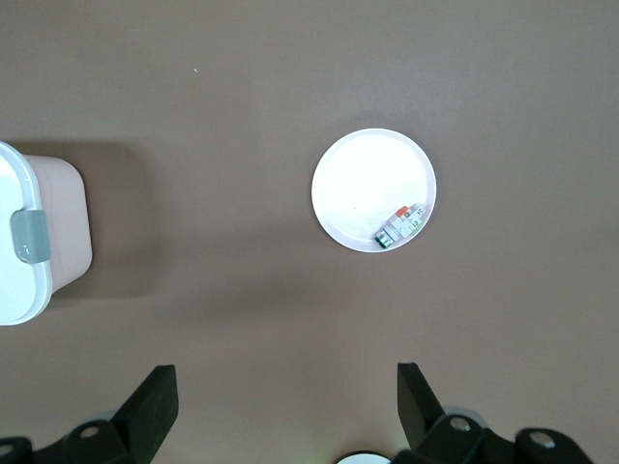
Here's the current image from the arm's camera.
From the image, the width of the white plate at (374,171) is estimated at 18.5 cm.
